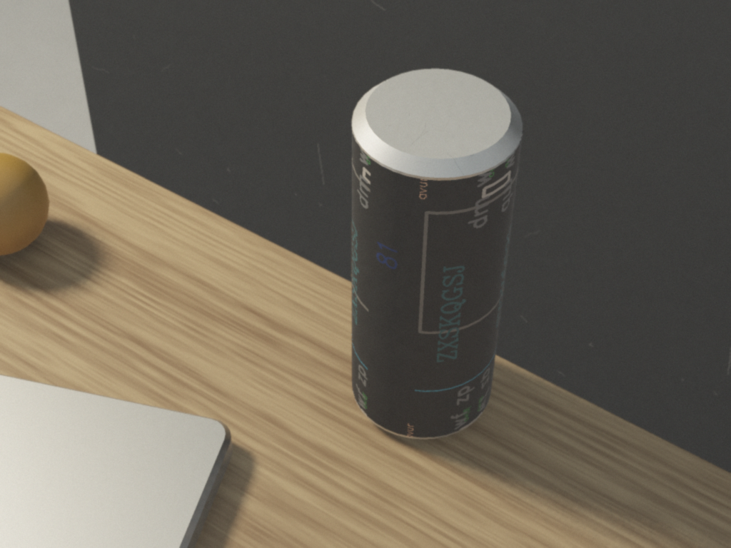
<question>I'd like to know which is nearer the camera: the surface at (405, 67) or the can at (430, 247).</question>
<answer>the can at (430, 247)</answer>
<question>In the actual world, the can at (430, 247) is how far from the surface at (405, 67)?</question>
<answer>54 cm</answer>
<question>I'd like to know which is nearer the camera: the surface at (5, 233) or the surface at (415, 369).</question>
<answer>the surface at (415, 369)</answer>
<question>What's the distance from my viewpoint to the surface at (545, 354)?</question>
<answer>101 cm</answer>
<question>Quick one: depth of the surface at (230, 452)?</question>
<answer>46 cm</answer>
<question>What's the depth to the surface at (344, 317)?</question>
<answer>51 cm</answer>
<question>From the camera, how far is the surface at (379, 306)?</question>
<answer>42 cm</answer>
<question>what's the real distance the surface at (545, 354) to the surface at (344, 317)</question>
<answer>52 cm</answer>
